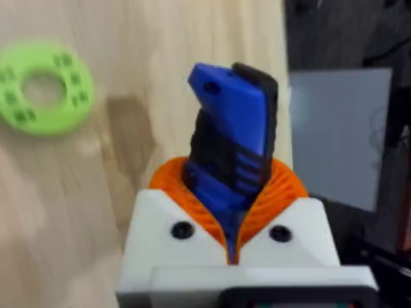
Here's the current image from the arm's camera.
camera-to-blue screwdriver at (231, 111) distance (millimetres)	161
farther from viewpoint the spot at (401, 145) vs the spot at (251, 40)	spot at (401, 145)
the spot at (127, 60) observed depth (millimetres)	365
